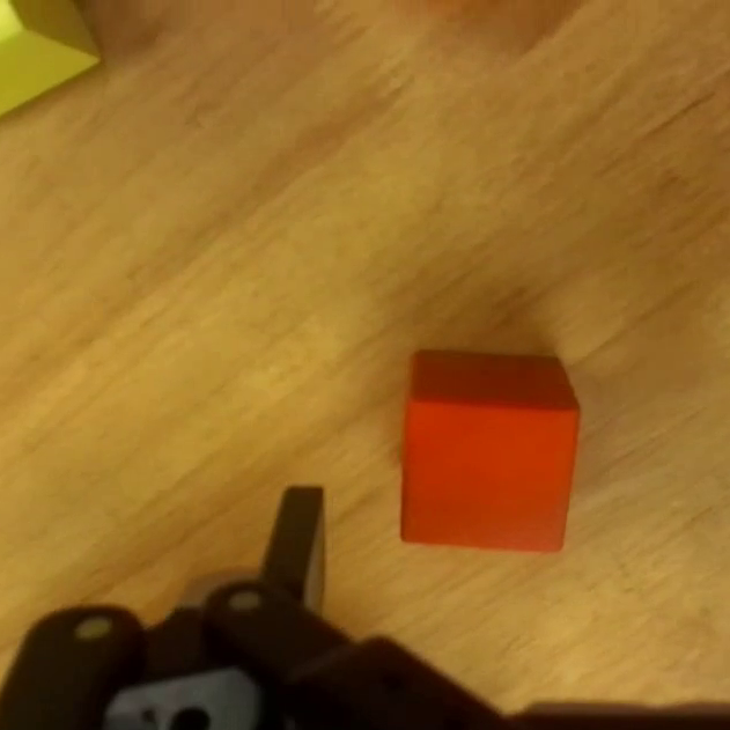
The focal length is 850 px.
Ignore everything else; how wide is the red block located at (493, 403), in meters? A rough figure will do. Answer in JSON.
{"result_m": 0.03}
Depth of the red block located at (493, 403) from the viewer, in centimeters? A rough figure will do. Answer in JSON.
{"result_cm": 16}
